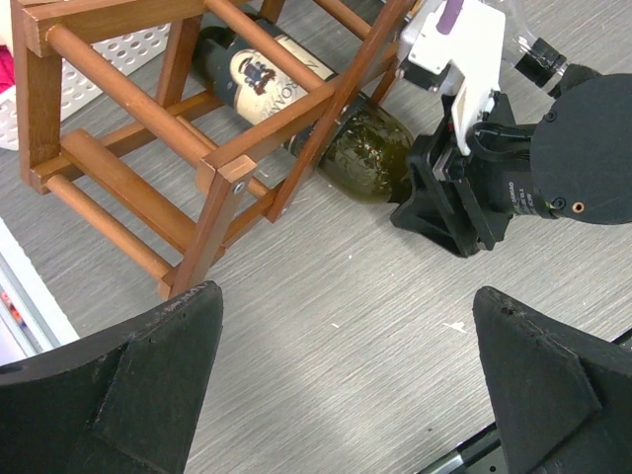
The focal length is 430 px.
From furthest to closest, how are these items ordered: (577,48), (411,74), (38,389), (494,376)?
(577,48) > (411,74) > (494,376) > (38,389)

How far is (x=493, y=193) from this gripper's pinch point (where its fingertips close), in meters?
0.154

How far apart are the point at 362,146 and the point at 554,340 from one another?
0.251m

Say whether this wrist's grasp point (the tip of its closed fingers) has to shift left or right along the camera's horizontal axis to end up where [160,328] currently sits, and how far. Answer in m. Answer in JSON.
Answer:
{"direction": "left", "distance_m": 0.048}

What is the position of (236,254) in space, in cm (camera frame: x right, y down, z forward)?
(-7.8, 1.7, 43.4)

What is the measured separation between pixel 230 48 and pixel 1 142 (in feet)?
0.829

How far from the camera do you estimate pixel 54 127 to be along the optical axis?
0.876 ft

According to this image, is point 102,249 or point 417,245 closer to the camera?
point 417,245

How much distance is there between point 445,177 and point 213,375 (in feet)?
1.017

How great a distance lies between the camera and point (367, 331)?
1.381ft

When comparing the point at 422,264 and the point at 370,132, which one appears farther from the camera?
the point at 422,264

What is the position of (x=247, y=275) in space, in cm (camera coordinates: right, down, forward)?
(-6.7, 3.8, 43.3)

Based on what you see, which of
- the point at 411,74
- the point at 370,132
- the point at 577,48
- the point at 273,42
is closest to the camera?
the point at 411,74

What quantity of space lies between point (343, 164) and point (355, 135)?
0.023m

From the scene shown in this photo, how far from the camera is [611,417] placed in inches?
2.53

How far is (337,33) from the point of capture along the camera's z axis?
0.431m

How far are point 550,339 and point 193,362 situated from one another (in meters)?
0.094

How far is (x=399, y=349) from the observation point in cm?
41.8

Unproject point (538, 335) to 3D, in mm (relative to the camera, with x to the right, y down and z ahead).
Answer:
(50, 22, 92)

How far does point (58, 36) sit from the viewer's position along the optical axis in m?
0.208

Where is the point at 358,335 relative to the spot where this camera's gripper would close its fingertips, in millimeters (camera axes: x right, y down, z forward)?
(33, 79, 273)

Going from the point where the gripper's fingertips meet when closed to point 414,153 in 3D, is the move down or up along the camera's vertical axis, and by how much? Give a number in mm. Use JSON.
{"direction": "up", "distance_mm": 69}

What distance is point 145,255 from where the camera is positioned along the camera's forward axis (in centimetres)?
27.5

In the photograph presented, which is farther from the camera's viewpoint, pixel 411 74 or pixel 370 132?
pixel 370 132

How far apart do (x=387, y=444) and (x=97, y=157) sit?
358mm

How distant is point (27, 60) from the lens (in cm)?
22.1

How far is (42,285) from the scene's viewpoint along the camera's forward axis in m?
0.454
